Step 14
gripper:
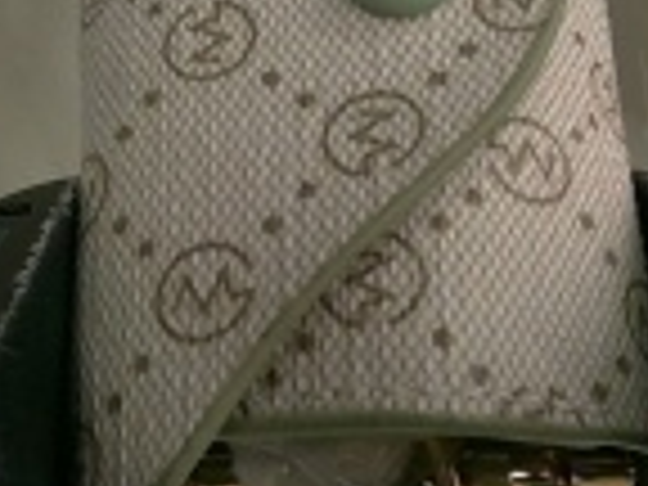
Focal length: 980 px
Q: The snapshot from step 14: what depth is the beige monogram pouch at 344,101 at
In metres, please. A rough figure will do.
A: 0.09
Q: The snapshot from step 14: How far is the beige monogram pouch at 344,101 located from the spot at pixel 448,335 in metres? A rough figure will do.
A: 0.02
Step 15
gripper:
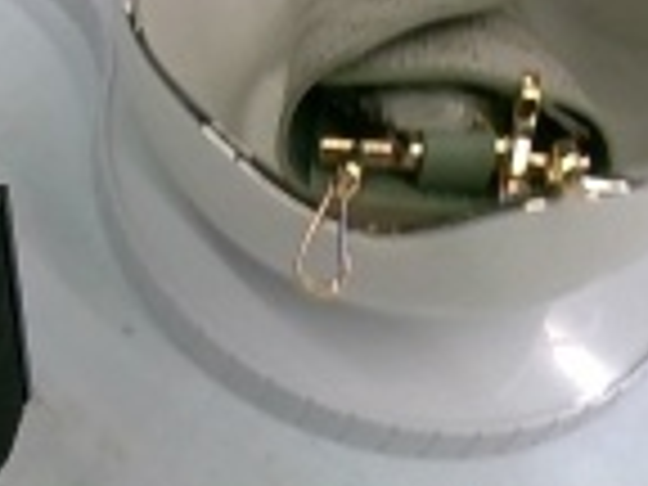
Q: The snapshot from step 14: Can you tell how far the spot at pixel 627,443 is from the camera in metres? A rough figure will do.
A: 0.08
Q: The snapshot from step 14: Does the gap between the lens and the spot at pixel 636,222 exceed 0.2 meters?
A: No.
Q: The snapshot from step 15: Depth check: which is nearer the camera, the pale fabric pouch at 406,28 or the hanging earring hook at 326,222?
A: hanging earring hook
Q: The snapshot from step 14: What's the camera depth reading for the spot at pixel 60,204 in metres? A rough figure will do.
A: 0.09
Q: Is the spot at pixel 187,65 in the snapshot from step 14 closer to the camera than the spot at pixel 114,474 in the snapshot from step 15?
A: Yes.
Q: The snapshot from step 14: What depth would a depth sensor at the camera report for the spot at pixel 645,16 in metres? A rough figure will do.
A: 0.13
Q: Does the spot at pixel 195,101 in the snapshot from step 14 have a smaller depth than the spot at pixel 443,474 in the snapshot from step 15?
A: Yes.
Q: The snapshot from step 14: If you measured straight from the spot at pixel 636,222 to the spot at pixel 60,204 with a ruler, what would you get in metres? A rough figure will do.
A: 0.06
